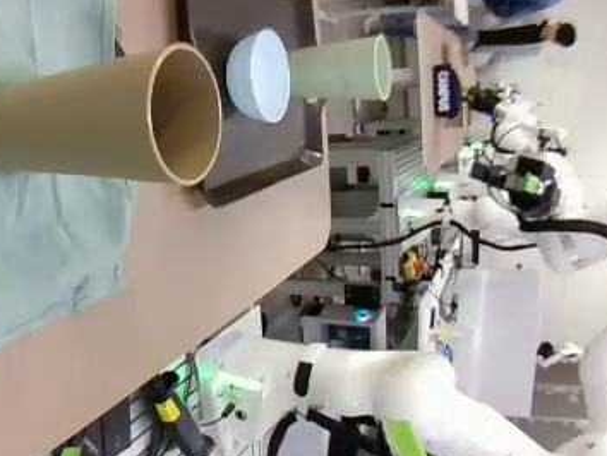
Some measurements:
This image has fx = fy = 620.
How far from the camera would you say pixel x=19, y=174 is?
47.3 cm, roughly.
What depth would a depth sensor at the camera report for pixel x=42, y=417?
The camera is 52.9 cm from pixel x=42, y=417.
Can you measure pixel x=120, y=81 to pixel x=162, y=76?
approx 5.5 cm
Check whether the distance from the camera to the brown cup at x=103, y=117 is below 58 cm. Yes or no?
Yes.
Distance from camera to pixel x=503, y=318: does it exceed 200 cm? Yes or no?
Yes.
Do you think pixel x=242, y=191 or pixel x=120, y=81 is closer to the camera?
I'd say pixel x=120, y=81.
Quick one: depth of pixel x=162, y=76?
Its depth is about 40.3 cm.
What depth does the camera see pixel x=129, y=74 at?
Somewhere near 35.2 cm.
